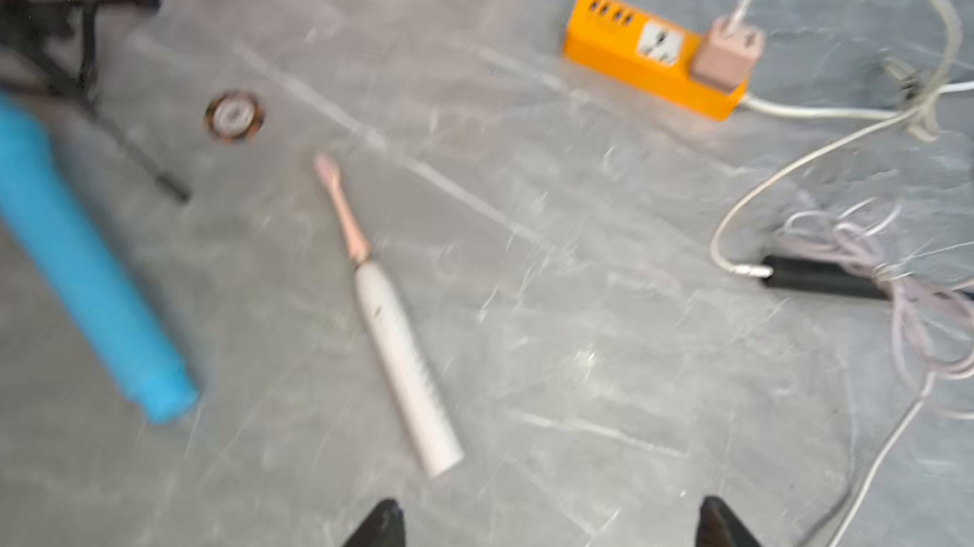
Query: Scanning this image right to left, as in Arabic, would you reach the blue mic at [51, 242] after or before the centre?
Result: after
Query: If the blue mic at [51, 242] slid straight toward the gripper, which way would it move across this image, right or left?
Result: right
